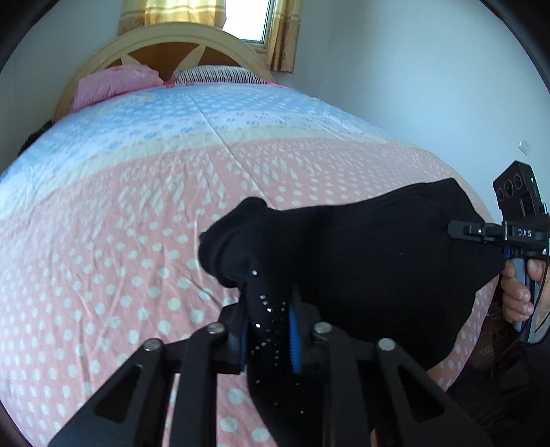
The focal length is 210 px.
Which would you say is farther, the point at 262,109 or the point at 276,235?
the point at 262,109

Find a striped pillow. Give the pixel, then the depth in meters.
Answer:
(220,74), 1.090 meters

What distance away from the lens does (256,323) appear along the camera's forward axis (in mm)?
93

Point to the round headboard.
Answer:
(171,41)

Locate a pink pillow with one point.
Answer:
[110, 84]

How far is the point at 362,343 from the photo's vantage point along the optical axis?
7.1 centimetres

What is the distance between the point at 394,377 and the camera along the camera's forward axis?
1.90 inches

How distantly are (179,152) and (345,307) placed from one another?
0.306m

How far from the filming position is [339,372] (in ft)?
0.174

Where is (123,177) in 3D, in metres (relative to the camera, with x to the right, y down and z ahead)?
(-0.200, -0.081, 0.231)

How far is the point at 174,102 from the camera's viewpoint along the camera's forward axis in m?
0.567

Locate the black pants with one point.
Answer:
(361, 261)

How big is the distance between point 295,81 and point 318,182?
2.056 metres

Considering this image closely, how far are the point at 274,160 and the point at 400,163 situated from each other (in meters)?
0.303

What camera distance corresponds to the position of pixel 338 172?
283mm

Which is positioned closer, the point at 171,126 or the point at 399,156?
the point at 171,126

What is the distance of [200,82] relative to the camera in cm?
103.2

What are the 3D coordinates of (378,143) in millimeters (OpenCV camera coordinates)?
(297, -251, 479)

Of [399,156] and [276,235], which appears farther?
[399,156]

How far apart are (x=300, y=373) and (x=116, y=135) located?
0.510m

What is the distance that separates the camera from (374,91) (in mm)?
1310
